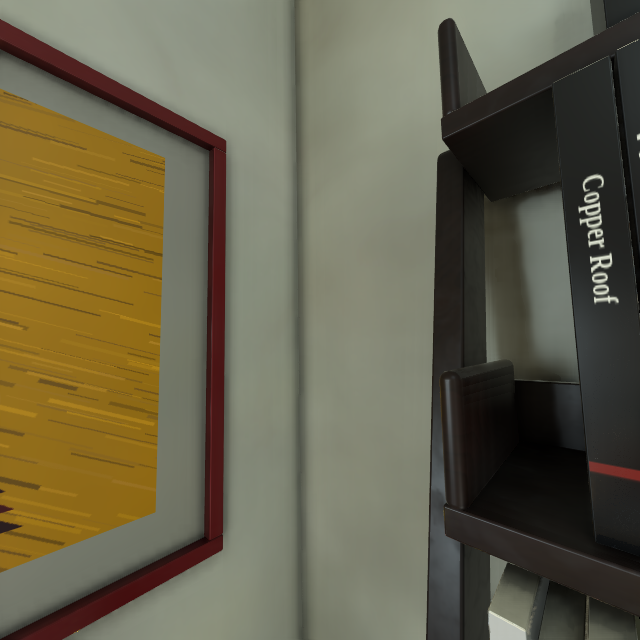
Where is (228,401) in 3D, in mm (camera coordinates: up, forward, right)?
(-149, 539, -167)

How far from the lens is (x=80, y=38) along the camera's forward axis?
0.415 metres

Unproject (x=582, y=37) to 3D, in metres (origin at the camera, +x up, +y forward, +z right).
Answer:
(0.342, 0.357, 0.318)

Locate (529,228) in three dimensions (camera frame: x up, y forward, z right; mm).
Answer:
(119, 384, 273)

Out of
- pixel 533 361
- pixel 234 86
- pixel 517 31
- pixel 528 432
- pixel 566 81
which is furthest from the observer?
pixel 234 86

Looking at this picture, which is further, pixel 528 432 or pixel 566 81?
pixel 528 432

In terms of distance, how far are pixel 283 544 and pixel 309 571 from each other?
8.7 centimetres

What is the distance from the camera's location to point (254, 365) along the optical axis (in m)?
0.585

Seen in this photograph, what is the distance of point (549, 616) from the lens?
17.5 cm

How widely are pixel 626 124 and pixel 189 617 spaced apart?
2.478ft

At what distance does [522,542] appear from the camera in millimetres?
179

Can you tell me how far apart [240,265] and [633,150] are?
1.738ft

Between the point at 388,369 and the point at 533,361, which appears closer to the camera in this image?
the point at 533,361

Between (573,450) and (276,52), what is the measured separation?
931 millimetres

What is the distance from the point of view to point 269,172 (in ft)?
2.130

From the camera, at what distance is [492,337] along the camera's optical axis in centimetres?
40.7

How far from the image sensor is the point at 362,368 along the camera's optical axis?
0.553 meters

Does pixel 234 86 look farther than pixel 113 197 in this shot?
Yes

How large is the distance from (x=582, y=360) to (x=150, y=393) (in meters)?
0.491

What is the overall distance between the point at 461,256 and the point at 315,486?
0.547 meters

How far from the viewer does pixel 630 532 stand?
0.521ft

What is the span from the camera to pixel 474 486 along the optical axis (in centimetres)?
21.7

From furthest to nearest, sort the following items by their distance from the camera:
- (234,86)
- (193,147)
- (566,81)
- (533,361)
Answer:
(234,86) > (193,147) > (533,361) > (566,81)
